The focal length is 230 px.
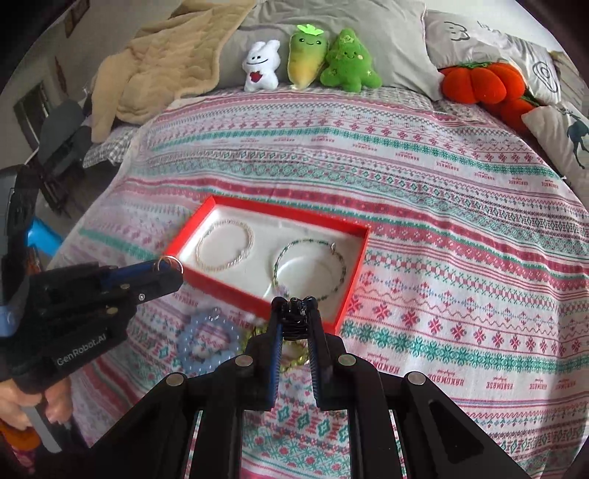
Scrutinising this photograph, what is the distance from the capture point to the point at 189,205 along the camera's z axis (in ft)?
1.007

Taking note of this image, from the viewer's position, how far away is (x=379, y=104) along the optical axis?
1.169 ft

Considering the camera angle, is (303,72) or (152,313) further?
(303,72)

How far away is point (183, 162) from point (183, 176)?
40mm

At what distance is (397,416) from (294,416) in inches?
4.97

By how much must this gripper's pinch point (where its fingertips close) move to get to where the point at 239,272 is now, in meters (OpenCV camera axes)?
(-0.053, -0.024, 0.076)

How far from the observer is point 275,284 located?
0.193 meters

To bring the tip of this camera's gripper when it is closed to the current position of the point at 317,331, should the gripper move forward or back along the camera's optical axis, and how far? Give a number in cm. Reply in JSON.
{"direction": "back", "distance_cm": 3.1}

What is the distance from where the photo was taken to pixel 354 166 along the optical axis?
0.309 metres

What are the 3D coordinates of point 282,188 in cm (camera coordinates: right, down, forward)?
(-1.8, -9.7, 29.9)

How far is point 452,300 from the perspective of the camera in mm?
190

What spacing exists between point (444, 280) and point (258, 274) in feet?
0.619

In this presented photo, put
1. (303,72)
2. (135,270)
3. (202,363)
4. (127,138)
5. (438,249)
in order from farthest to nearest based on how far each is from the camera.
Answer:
(127,138)
(303,72)
(438,249)
(202,363)
(135,270)

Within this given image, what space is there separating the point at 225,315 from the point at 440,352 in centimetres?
21.6

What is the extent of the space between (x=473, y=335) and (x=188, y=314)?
302mm

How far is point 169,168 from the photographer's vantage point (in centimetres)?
37.8

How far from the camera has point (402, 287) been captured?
0.207m

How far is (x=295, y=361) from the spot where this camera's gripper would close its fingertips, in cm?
7.4

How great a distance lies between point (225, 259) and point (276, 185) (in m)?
0.142

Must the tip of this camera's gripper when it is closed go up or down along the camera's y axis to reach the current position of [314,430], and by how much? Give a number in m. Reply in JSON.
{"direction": "down", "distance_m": 0.101}

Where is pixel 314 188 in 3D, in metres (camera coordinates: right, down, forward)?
(0.025, -0.091, 0.285)

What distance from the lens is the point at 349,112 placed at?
0.355 m

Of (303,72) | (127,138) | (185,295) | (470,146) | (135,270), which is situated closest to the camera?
(135,270)

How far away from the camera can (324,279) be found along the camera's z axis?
0.190 m

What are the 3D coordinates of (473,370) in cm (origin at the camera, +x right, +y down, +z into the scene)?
(17.1, 10.6, 14.7)

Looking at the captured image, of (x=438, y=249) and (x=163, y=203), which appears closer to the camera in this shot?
(x=438, y=249)
